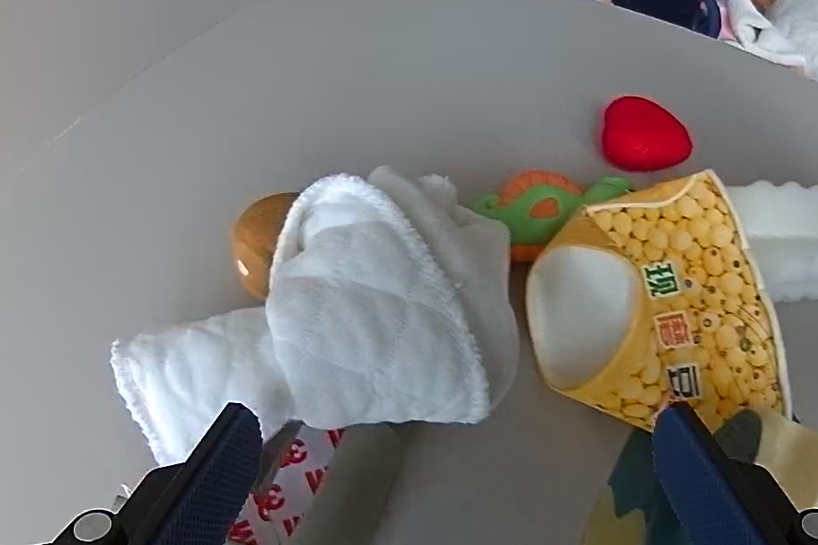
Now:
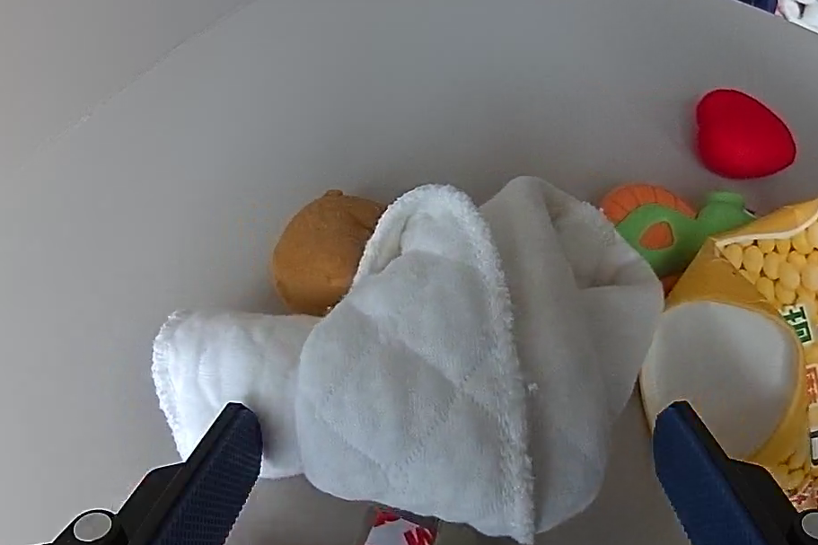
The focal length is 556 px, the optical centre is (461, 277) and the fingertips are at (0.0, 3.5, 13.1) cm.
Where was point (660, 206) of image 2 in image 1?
[549, 186]
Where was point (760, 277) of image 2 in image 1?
[629, 239]
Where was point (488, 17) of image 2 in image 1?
[432, 40]
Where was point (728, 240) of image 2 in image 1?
[599, 207]
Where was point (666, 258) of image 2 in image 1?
[549, 225]
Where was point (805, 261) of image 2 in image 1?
[674, 227]
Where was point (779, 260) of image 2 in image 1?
[648, 225]
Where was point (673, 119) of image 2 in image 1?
[585, 123]
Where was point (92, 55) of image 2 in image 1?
[83, 68]
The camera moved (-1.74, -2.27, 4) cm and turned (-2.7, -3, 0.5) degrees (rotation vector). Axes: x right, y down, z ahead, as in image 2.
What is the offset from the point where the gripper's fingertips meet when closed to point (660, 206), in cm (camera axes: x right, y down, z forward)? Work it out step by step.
In image 1: (549, 186)
Lens distortion: too large to triangulate
Depth by eye ≈ 16.5 cm
Right of the camera ≈ 6.2 cm
Down from the camera ≈ -2.2 cm
Offset = (right, down, depth) − fingertips = (6.2, -2.2, 16.5) − (0.0, 3.5, 13.1) = (6.2, -5.7, 3.4) cm
Would the fingertips close on that exact spot? no
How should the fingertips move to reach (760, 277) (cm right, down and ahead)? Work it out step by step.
In image 1: (629, 239)
Lens distortion: too large to triangulate
Depth by eye ≈ 14.2 cm
Right of the camera ≈ 8.5 cm
Down from the camera ≈ 0.0 cm
Offset = (right, down, depth) − fingertips = (8.5, 0.0, 14.2) − (0.0, 3.5, 13.1) = (8.5, -3.5, 1.1) cm
Would the fingertips close on that exact spot? no
